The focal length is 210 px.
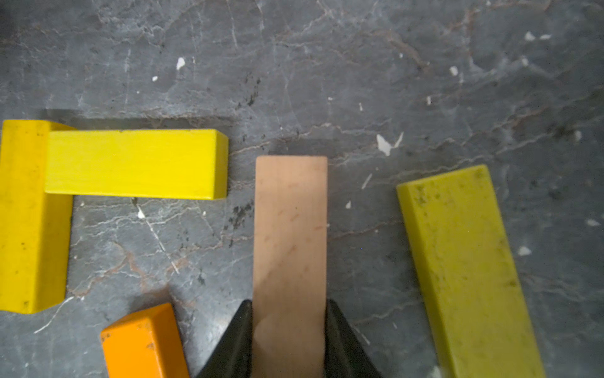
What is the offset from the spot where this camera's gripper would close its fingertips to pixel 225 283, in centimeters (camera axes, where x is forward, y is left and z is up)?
(0.8, 3.3, 0.8)

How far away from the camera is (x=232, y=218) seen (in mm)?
104

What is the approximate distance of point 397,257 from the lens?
0.09 metres

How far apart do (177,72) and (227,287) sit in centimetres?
10.6

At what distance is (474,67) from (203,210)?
138 mm

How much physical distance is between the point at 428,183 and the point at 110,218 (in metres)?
0.15

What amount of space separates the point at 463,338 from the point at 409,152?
0.228 feet

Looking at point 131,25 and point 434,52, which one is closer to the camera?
point 434,52

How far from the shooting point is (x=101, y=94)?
0.385 ft

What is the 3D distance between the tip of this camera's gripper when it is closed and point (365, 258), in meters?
0.04

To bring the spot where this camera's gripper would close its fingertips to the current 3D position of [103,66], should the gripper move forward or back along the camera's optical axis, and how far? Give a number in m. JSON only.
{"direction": "forward", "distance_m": 0.023}

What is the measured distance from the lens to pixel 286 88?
0.338ft

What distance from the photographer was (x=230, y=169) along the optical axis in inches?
4.14

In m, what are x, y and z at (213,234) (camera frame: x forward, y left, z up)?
(0.105, 0.039, -0.021)

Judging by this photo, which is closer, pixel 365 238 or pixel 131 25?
pixel 365 238

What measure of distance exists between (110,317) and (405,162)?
0.542 feet

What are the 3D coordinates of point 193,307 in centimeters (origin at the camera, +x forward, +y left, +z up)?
(10.6, 4.8, -5.5)

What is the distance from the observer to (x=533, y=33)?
0.09 meters

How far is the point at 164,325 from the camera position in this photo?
0.327 feet

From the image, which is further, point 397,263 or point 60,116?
point 60,116

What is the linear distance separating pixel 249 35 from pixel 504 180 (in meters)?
0.13

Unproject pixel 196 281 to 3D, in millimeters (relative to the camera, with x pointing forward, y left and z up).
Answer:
(106, 47, -43)

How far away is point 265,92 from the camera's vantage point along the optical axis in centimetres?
10.4

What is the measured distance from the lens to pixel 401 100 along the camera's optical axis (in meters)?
0.10

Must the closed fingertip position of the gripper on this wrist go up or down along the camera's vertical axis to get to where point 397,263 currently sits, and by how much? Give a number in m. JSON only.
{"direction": "up", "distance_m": 0.020}
